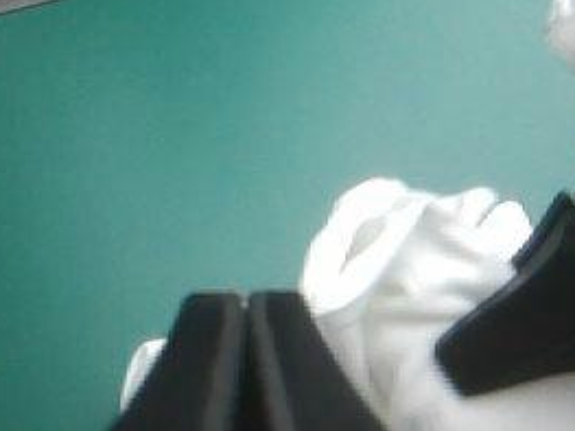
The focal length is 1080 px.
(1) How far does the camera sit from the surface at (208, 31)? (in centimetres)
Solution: 69.9
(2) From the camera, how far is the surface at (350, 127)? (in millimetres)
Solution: 651
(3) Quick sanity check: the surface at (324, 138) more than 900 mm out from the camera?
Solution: no
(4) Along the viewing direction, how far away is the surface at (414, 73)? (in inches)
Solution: 26.5
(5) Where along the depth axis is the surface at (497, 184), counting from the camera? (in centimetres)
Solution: 62.5
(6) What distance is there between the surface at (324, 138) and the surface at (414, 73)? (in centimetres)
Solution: 7.5
